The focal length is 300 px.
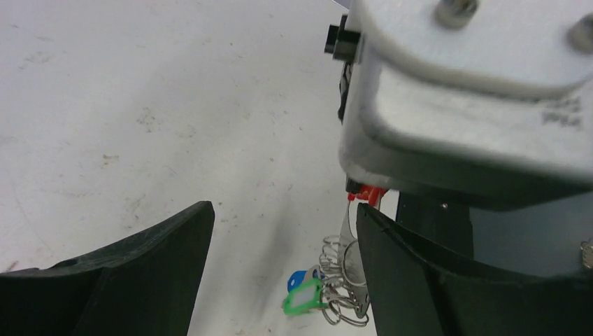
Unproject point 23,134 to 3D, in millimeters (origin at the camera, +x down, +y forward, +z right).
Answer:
(-38, 306, -277)

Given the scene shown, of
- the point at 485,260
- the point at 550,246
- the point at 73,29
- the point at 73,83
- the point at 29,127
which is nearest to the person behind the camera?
the point at 29,127

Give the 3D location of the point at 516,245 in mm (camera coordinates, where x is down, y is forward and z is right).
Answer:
(121, 491, 364)

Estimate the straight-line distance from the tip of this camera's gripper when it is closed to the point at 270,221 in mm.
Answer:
213

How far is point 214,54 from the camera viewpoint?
18.16 inches

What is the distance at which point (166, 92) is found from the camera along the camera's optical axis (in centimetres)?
39.6

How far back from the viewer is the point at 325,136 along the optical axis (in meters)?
0.459

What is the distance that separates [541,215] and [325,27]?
55.0cm

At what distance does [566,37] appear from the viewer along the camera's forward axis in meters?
0.040

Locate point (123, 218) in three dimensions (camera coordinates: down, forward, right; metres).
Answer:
(0.047, 0.301, -0.172)

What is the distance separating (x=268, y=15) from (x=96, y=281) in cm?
59.1

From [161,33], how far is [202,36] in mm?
60

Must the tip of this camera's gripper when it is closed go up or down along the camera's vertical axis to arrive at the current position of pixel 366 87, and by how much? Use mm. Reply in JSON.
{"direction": "up", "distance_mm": 30}

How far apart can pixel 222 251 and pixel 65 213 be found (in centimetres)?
15.3

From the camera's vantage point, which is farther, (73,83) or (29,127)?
(73,83)

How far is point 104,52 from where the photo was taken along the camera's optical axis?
392 millimetres

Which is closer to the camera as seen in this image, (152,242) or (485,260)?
(152,242)

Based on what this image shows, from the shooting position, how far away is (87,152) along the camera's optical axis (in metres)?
0.320

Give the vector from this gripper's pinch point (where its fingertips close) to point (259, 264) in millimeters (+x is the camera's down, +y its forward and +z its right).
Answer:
(83, 179, -33)

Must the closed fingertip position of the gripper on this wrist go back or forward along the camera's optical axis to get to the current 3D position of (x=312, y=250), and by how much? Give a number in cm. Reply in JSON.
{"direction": "forward", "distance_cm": 20.9}

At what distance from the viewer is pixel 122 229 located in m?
0.296

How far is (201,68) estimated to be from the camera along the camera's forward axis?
43.7 cm

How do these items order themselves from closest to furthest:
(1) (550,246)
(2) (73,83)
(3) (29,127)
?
(3) (29,127), (2) (73,83), (1) (550,246)

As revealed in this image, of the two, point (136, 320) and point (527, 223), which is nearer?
point (136, 320)

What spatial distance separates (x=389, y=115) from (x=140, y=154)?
13.86 inches

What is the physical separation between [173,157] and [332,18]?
18.80 inches

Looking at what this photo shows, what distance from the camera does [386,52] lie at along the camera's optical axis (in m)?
0.045
